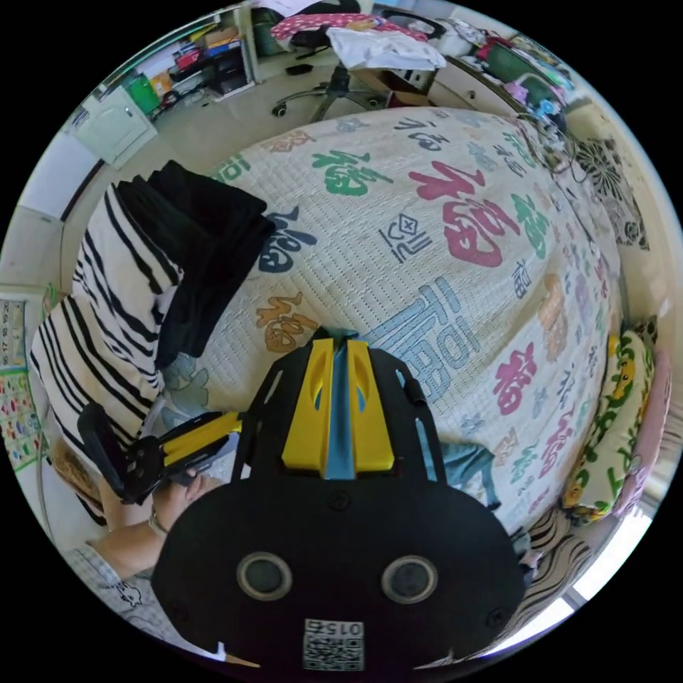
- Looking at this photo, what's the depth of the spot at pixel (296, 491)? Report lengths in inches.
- Approx. 1.8 inches
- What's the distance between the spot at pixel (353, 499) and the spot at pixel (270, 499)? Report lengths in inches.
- Approx. 0.9 inches
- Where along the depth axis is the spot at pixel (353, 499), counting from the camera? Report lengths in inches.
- Approx. 1.8 inches
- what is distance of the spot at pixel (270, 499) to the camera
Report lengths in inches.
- Approx. 1.7 inches
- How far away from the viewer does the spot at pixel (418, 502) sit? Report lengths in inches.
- Approx. 1.7 inches
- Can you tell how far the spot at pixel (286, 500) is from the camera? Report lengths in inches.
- Approx. 1.7 inches
